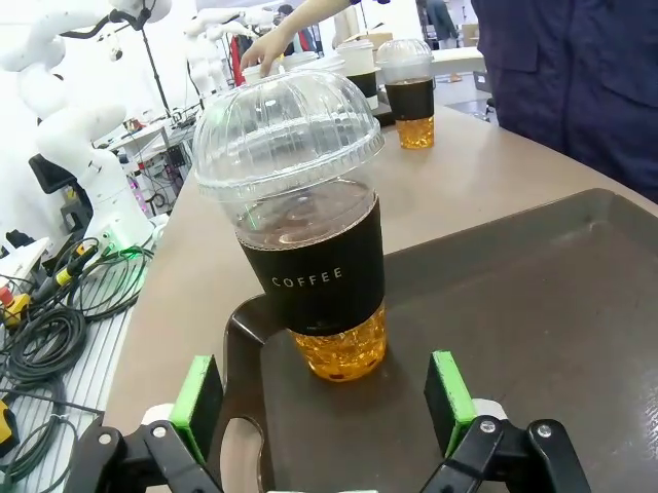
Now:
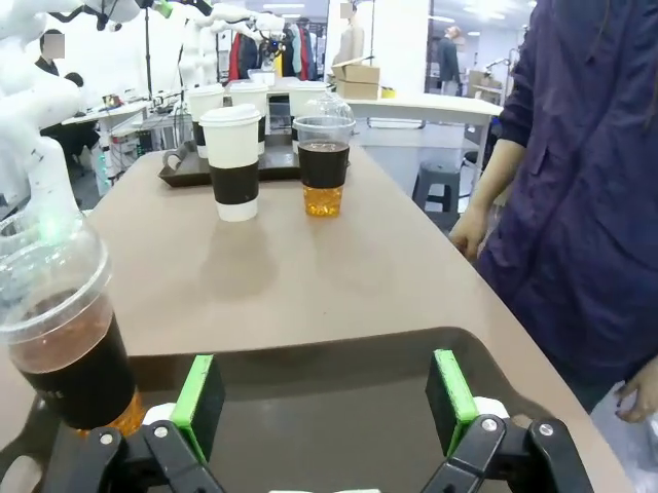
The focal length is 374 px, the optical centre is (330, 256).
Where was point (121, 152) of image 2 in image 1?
[151, 176]
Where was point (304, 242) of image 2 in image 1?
[419, 168]
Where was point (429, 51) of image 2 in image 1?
[420, 15]
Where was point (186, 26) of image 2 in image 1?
[185, 38]
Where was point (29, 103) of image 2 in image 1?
[75, 117]
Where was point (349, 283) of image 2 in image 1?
[481, 187]
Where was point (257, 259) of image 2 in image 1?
[384, 188]
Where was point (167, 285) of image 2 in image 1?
hidden
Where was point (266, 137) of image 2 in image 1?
hidden
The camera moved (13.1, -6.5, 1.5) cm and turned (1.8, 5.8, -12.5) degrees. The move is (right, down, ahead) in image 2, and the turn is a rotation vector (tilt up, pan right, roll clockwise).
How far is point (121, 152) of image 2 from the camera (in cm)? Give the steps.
Same point in image 1: (151, 176)
Lens distortion: too large to triangulate
Depth ~ 278.6 cm
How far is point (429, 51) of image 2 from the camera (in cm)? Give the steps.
Same point in image 1: (420, 15)
Lens distortion: too large to triangulate
Depth ~ 532.2 cm
